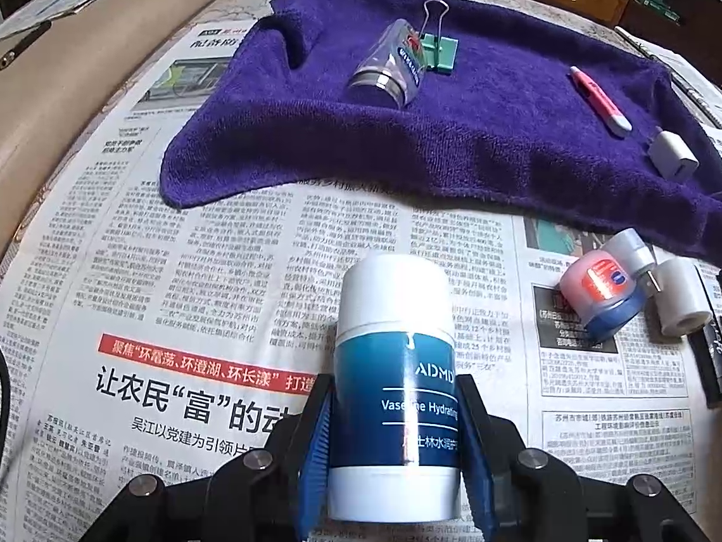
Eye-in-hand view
Operator: Please work out how wide the white cylinder located at <394, 428> is. Give it in inches.
Robot: approximately 1.2 in
Operator: In this image, which is closer: the white cylinder located at <394, 428> or the purple towel?
Robot: the white cylinder
Operator: How far does the white cylinder located at <394, 428> sit from the newspaper located at <158, 336>, in inches?
Robot: approximately 4.0 in
